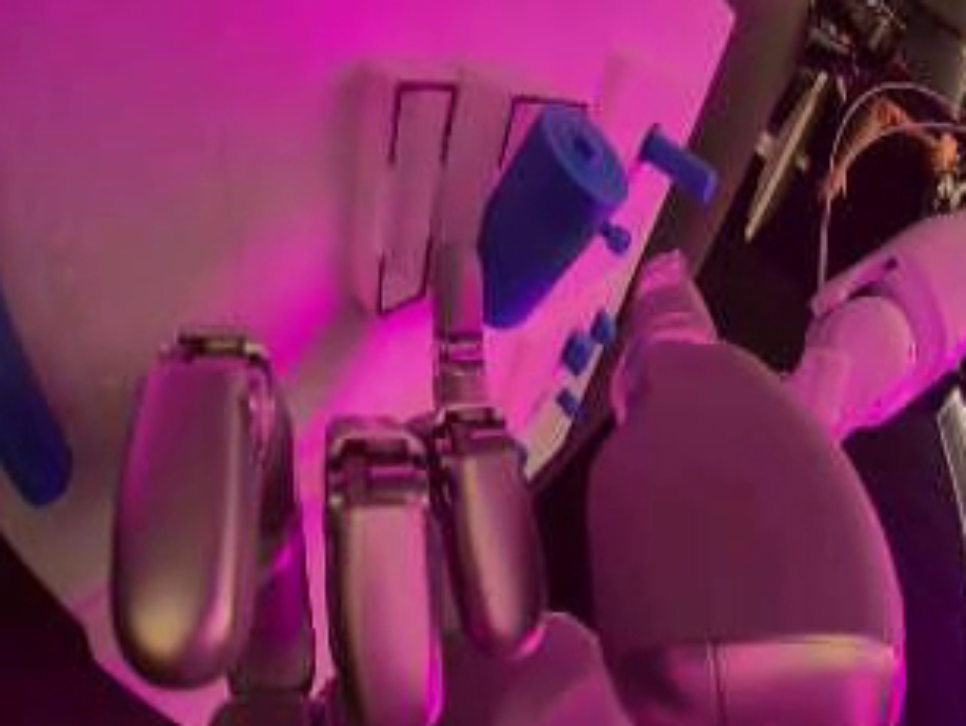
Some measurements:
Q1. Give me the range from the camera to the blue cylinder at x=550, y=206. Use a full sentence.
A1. In this image, the depth of the blue cylinder at x=550, y=206 is roughly 11.5cm.

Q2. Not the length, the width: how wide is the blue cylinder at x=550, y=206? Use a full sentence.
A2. From the image, the width of the blue cylinder at x=550, y=206 is estimated at 3.1cm.

